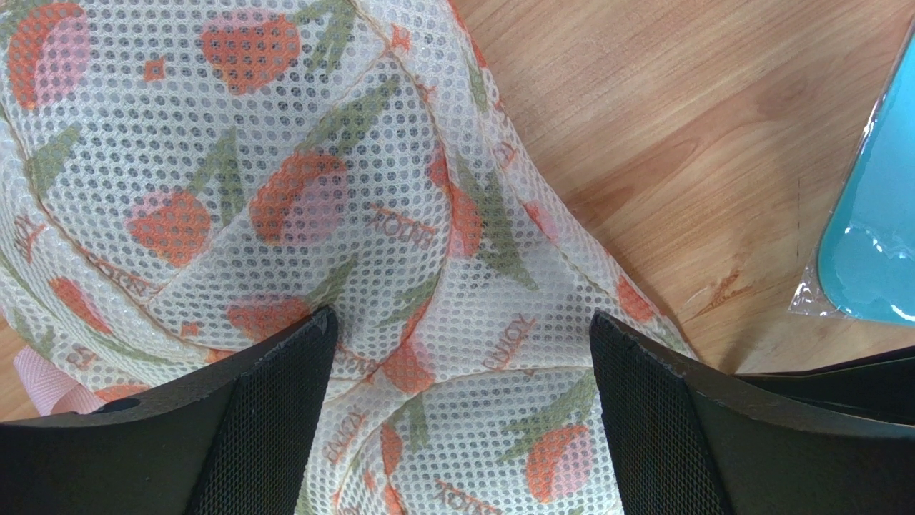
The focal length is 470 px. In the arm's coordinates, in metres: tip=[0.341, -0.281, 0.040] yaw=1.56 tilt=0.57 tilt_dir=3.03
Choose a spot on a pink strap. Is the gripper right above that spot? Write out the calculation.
Pink strap: pixel (58, 395)
Spot straight below the gripper: (461, 320)
Gap right in the image: about -0.150 m
Gap up in the image: about -0.039 m
Image right, in the arm's axes = (cos(yaw), sin(yaw)) = (cos(1.56), sin(1.56)) = (0.011, 1.000)
Image up, in the arm's axes = (-sin(yaw), cos(yaw)) = (-1.000, 0.011)
Move = gap right * image right + gap up * image up = -0.150 * (0.011, 1.000) + (-0.039) * (-1.000, 0.011) = (0.037, -0.150) m
New position = tip + move = (0.341, -0.281) + (0.037, -0.150) = (0.378, -0.431) m
Distance to move = sqrt(0.037^2 + (-0.150)^2) = 0.154 m
Lined up (within 0.02 m)? 0.154 >= 0.02, so no
